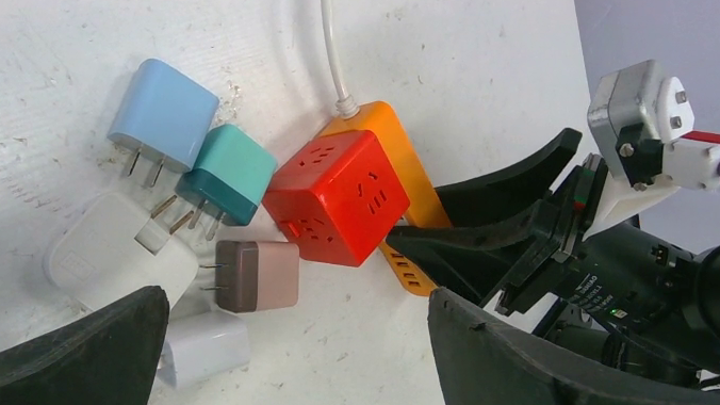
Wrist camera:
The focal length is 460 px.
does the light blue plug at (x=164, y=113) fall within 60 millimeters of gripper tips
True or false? False.
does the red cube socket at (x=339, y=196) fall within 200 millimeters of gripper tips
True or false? True.
